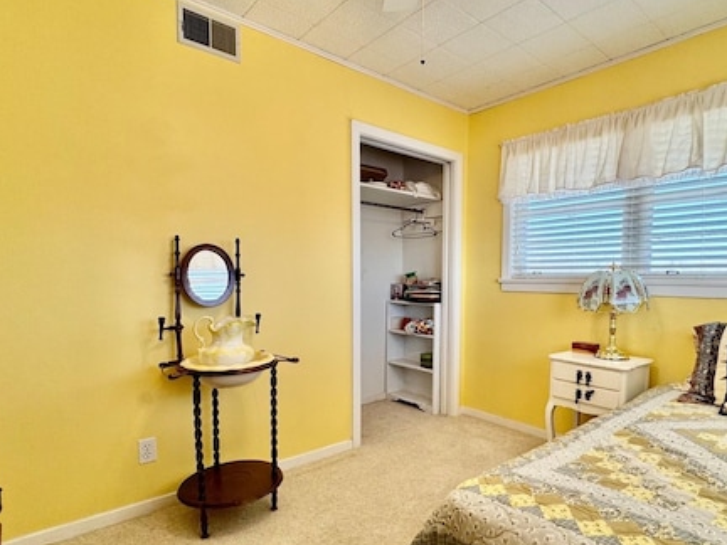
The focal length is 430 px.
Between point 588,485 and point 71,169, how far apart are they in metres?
2.39

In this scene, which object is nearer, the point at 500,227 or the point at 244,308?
the point at 244,308

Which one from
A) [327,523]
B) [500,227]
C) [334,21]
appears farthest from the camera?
[500,227]

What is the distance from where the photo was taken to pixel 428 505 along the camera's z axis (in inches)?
85.2

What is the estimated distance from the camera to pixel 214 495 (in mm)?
2073

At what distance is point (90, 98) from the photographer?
2180 mm

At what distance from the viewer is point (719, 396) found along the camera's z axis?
1.69 m

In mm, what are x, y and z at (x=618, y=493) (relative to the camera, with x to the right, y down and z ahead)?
(684, 593, 1031)

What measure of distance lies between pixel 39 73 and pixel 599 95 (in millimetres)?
2979

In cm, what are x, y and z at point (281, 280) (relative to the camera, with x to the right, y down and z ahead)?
(-47, 6, 269)

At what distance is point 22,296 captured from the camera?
6.62 feet

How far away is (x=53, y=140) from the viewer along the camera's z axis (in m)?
2.10

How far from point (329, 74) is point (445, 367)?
2383 mm

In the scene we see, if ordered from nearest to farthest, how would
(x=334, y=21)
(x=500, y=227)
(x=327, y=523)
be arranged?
(x=327, y=523) → (x=334, y=21) → (x=500, y=227)

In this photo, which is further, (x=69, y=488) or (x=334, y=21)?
(x=334, y=21)

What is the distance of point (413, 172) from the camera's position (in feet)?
14.0

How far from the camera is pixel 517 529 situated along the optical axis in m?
0.95

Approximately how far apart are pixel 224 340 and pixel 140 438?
0.67 metres

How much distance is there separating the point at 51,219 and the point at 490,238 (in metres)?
2.74

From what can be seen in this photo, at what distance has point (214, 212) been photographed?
247cm

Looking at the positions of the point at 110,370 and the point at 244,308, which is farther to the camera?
the point at 244,308

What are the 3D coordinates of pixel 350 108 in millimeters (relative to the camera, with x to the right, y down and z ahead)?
(-53, -1062, 2983)

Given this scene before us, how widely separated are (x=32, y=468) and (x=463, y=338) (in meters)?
2.83
